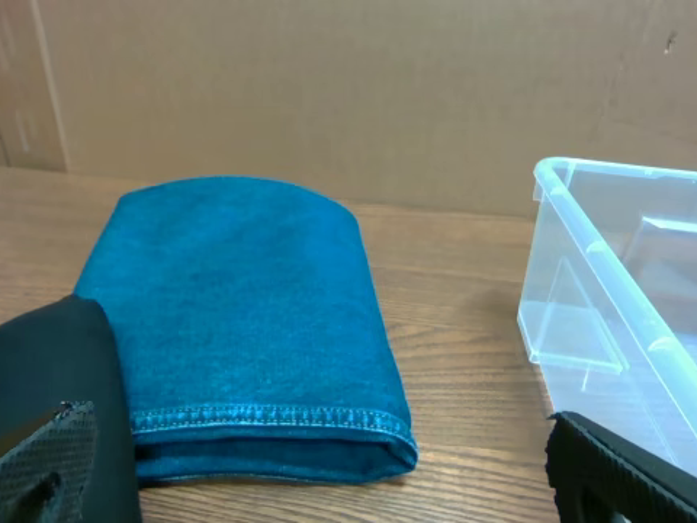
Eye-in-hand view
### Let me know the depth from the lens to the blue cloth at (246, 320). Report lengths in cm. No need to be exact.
30 cm

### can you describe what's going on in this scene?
a folded piece of blue denim-like fabric sits on a wood-grain surface, with a clear plastic bin to its right. dark gripper fingers show at the lower left and lower right, and there's a plain brown cardboard-like backdrop behind everything.

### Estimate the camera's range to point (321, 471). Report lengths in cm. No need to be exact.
26 cm

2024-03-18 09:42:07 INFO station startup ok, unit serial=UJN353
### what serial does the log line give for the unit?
it's UJN353

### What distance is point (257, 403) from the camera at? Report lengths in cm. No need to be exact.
25 cm

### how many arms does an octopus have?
an octopus has eight arms.

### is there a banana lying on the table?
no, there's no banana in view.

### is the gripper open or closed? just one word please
open

